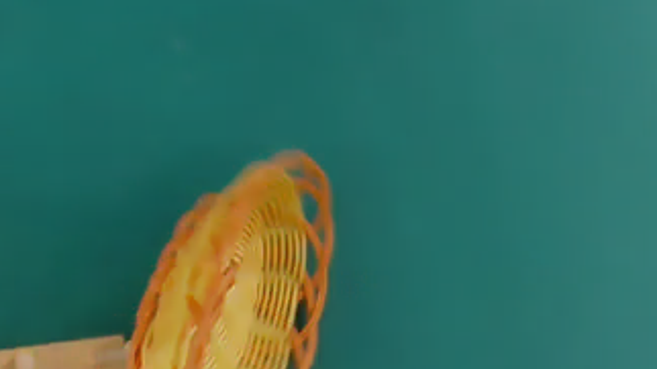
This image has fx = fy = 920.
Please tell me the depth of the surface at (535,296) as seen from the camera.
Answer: Around 58.7 cm.
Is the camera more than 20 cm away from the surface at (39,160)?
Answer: Yes.
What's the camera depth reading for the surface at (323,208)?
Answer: Around 52.4 cm.
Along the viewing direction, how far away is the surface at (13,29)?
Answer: Around 50.0 cm.
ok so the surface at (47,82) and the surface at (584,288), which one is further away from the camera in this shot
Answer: The surface at (584,288).
